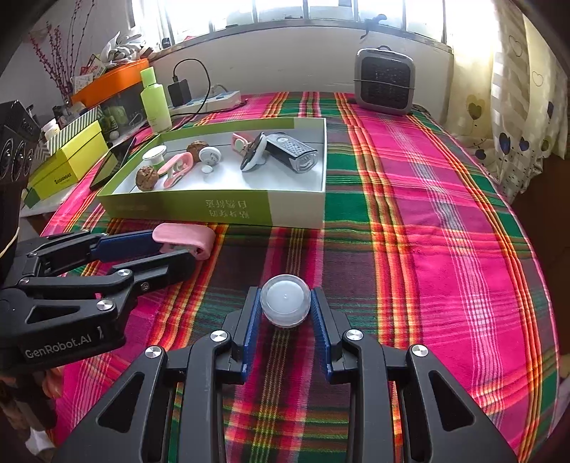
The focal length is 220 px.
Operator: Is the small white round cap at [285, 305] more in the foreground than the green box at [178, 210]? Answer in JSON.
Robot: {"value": true}
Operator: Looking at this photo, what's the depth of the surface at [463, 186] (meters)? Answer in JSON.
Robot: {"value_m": 0.189}
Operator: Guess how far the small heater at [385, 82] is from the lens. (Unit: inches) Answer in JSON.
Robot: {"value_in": 11.6}
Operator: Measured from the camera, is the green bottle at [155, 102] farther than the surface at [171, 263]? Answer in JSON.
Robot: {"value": true}
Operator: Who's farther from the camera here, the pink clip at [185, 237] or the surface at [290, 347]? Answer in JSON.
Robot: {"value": "pink clip at [185, 237]"}
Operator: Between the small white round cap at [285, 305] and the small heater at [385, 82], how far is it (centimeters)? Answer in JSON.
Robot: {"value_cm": 41.4}
